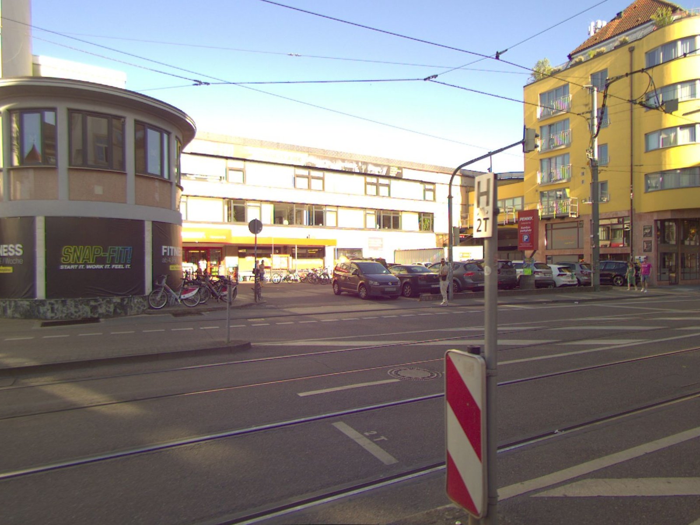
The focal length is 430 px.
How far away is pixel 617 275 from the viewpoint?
99.3ft

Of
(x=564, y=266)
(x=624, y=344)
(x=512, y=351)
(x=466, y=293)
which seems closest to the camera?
(x=512, y=351)

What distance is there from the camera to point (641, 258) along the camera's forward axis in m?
25.7

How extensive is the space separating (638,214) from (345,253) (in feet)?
73.0

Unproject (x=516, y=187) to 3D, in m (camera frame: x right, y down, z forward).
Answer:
(15.62, -6.74, 41.00)

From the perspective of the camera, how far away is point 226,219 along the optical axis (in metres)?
32.8

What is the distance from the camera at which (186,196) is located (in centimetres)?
3151

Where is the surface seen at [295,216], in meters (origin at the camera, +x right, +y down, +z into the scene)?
(-4.90, -3.98, 38.49)

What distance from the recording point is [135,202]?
13.5 metres

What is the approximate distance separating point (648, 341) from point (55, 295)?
14.8 meters

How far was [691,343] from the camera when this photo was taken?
8106mm

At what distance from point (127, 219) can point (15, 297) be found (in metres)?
3.75

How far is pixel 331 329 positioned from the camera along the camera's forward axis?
10011 millimetres

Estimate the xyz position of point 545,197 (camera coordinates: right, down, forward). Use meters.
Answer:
(16.73, -5.39, 37.60)

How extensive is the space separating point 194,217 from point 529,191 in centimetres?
2839

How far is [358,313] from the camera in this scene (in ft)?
41.9

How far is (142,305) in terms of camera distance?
44.7 ft

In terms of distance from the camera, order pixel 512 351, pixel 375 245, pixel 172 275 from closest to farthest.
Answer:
pixel 512 351, pixel 172 275, pixel 375 245

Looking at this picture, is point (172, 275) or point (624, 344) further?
point (172, 275)

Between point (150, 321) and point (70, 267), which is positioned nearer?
point (150, 321)

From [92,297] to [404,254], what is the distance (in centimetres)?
3002

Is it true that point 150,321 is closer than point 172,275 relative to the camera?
Yes

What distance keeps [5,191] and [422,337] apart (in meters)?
12.8
